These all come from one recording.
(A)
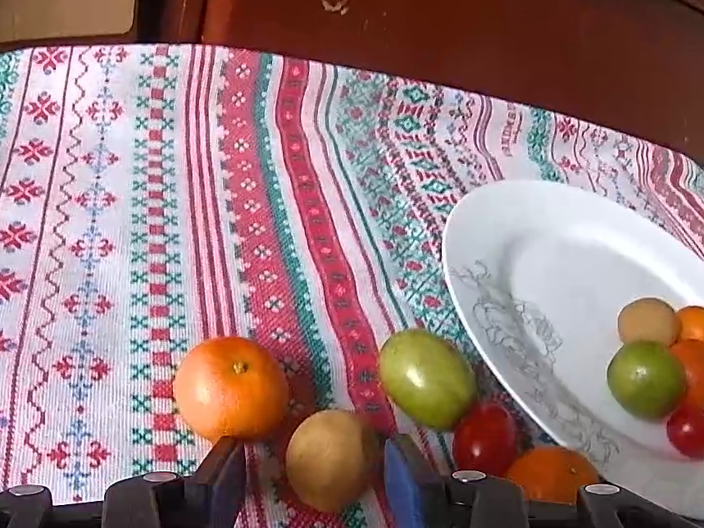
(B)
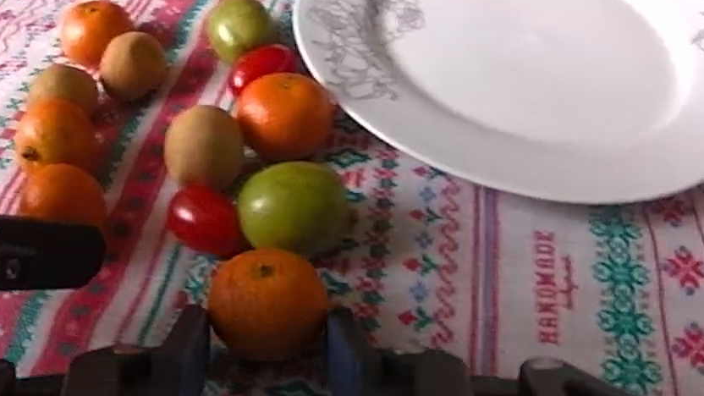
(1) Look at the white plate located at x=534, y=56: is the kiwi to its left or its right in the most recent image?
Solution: left
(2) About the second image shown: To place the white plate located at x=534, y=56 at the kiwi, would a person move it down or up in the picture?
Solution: down
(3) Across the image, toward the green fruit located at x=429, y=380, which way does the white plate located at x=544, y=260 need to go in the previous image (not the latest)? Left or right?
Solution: left
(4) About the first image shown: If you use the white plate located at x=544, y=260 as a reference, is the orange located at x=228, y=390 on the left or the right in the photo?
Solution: left
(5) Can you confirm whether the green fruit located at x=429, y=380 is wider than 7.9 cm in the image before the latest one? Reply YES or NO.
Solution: NO
